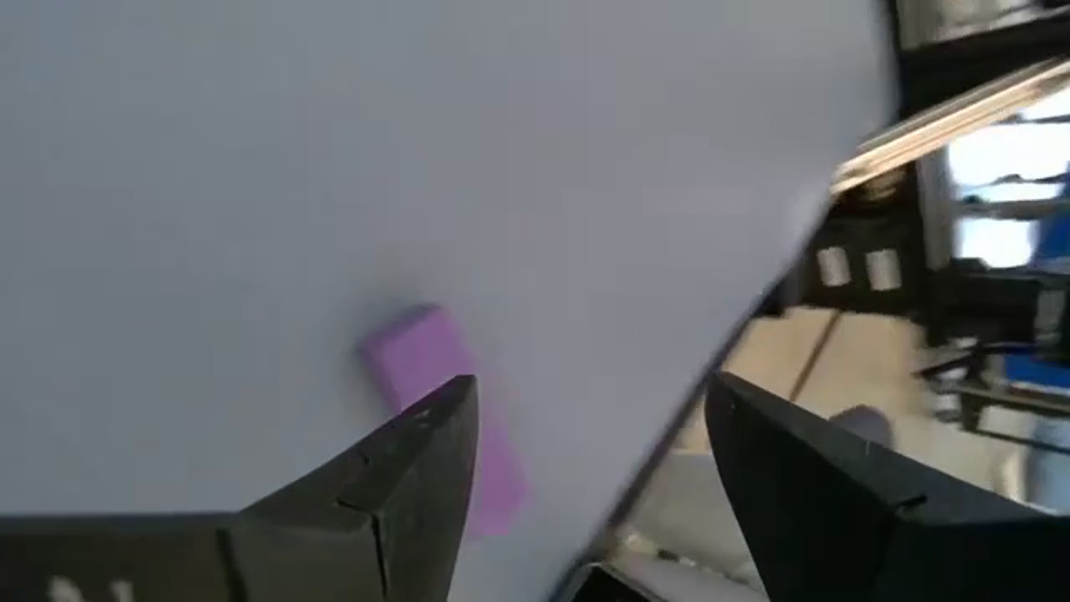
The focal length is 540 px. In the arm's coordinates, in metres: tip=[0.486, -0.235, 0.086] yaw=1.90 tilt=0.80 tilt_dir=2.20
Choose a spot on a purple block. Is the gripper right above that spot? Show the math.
Purple block: pixel (418, 353)
Where the gripper would land: (425, 354)
Error right in the picture ≈ -0.002 m
Error up in the picture ≈ 0.001 m
Picture right, in the arm's axes = (cos(yaw), sin(yaw)) = (cos(1.90), sin(1.90)) = (-0.323, 0.946)
Picture up, in the arm's axes = (-sin(yaw), cos(yaw)) = (-0.946, -0.323)
Move = error right · picture right + error up · picture up = -0.002 · (-0.323, 0.946) + 0.001 · (-0.946, -0.323) = (0.000, -0.002) m
Goal = tip + move = (0.486, -0.235) + (0.000, -0.002) = (0.486, -0.237) m
Length of the move = √(0.000² + (-0.002)²) = 0.002 m
Lined up (within 0.02 m)? 0.002 < 0.02, so yes
